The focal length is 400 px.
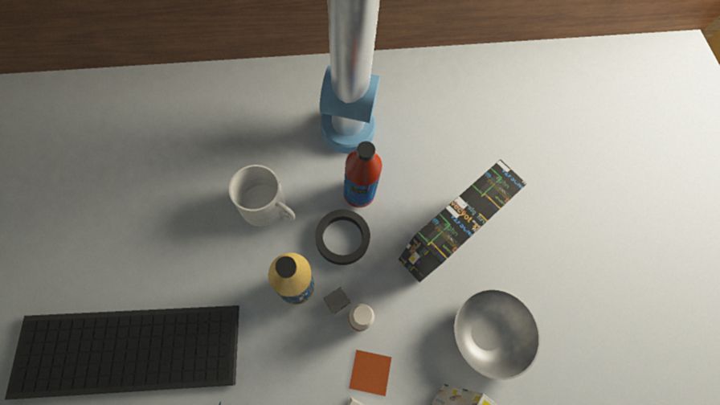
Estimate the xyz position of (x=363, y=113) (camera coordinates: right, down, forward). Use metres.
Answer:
(0.007, -0.160, 0.722)

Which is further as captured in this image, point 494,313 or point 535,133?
point 535,133

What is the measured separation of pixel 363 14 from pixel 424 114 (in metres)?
0.41

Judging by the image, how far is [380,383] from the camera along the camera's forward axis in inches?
27.21

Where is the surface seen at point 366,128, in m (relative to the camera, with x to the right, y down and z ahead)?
(0.014, -0.154, 0.833)

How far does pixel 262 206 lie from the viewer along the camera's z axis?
2.593 feet

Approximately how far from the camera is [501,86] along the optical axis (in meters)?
0.94

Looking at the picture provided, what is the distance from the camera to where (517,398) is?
0.70 metres

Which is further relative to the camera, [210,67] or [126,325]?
[210,67]

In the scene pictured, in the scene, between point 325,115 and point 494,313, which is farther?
point 325,115

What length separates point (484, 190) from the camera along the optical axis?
0.65m

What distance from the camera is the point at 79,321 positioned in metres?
0.68

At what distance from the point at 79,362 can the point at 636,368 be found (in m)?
0.97

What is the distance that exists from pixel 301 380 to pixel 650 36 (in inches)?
45.60

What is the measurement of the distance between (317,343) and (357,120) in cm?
41.0

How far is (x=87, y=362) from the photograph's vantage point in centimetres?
66.1

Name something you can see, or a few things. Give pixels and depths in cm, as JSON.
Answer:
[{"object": "keyboard", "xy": [124, 352], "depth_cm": 67.0}, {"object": "bottle", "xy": [292, 278], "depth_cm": 59.2}, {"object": "box", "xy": [460, 220], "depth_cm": 63.2}, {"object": "bowl", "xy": [497, 333], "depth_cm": 73.1}]

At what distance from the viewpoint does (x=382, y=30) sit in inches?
35.13
